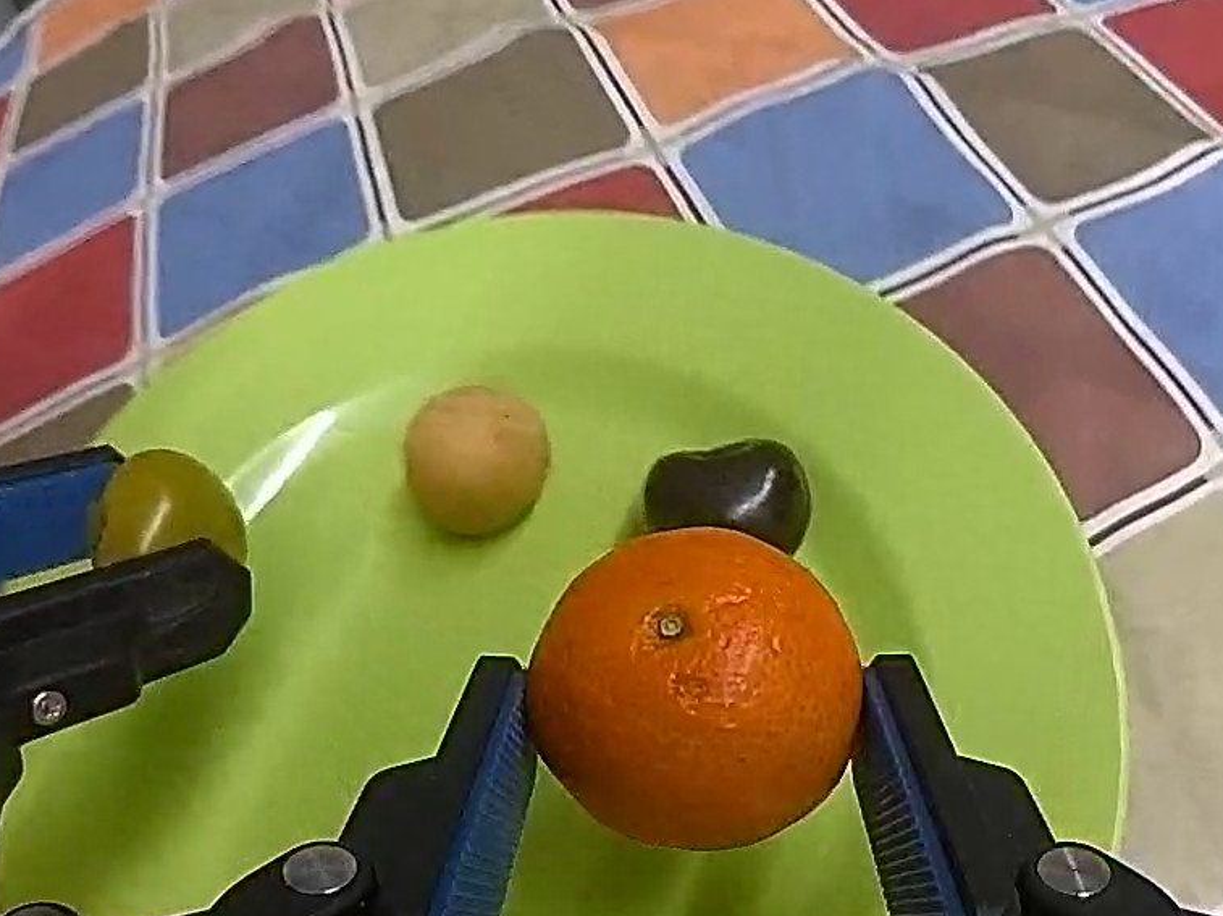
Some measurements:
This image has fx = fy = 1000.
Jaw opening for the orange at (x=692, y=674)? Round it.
I'd put it at 4 cm.
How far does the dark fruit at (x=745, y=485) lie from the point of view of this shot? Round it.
About 17 cm.
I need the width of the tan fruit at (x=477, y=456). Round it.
3 cm, roughly.
